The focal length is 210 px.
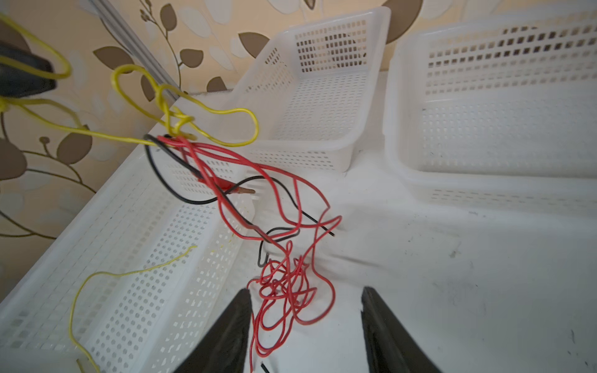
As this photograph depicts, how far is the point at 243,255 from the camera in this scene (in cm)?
32.3

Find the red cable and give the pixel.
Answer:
[284,291]

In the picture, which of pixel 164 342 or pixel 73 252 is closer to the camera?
pixel 164 342

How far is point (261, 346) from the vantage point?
9.67 inches

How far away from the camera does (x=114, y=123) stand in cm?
64.6

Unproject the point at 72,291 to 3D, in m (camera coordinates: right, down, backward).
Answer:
(-0.346, 0.154, -0.310)

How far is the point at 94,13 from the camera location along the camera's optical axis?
0.587m

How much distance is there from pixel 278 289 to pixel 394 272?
14.7 cm

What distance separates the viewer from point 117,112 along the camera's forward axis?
25.64 inches

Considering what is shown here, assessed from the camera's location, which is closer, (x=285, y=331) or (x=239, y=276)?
(x=285, y=331)

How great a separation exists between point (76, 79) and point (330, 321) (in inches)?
32.93

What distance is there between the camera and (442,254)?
0.244 meters

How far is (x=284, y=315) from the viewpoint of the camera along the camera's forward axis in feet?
0.834

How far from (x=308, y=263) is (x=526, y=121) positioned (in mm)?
358

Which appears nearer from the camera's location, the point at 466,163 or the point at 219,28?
the point at 466,163

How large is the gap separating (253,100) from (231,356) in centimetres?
42.0

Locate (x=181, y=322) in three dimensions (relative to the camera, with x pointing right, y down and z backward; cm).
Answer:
(-12.6, 13.4, -21.1)

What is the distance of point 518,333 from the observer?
0.191 meters
